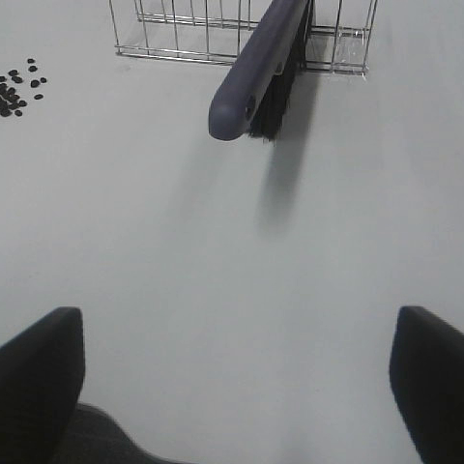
Prompt: how far is the hand from the brush handle at (234, 105) at the finger tips
[m] Return JSON.
Response: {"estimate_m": 0.232}

